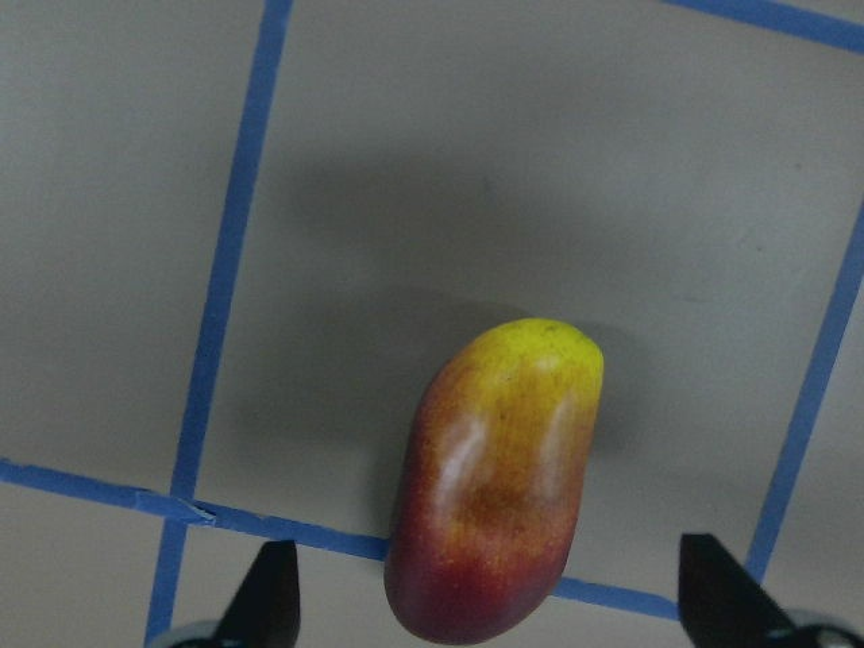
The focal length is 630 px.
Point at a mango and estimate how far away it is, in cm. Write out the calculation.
Position in the image: (502, 431)
Edge pixels: (403, 463), (580, 497)
Size in pixels = √((580 − 403)² + (497 − 463)²) = 180 px
Real size ≈ 5.6 cm
Depth = focal length × real size ÷ size in pixels = 630 × 5.6 ÷ 180 = 19.6 cm
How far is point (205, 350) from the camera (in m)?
0.23
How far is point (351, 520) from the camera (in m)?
0.23
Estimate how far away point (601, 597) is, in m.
0.24
